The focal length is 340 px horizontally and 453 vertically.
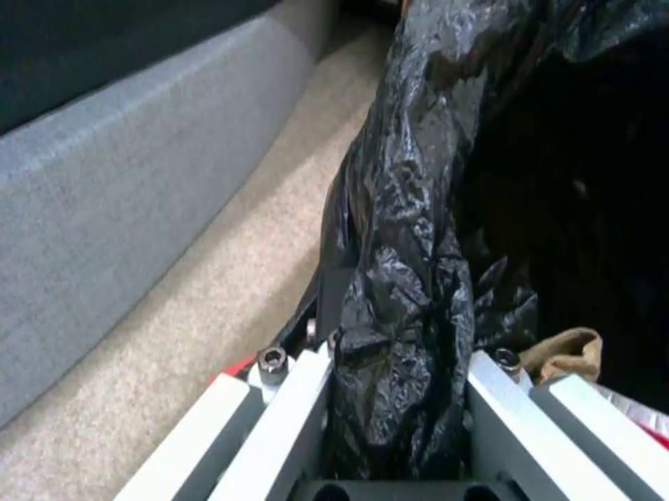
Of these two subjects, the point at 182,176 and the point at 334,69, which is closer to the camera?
the point at 182,176

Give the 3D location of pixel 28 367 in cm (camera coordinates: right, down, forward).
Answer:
(-30.1, 8.4, 33.1)

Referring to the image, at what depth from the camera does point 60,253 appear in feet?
1.07

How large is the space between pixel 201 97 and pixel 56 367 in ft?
0.91

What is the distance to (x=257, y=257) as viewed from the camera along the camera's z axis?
1.563 ft

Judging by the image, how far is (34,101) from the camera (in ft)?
0.96

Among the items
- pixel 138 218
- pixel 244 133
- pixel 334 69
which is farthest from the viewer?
pixel 334 69

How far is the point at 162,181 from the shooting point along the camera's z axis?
1.331ft

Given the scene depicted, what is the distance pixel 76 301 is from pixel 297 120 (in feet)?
1.47

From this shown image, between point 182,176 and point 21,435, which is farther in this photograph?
point 182,176

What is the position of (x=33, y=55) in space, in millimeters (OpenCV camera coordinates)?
(-250, -123, 281)

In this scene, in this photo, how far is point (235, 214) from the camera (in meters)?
0.52

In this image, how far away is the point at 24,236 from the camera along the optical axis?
0.30 m

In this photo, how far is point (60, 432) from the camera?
334 millimetres

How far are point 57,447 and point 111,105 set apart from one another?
0.839 feet

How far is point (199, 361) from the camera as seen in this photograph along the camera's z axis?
384 millimetres

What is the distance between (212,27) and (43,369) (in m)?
0.34

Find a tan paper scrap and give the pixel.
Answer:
(566, 351)

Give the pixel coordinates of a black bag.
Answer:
(411, 229)
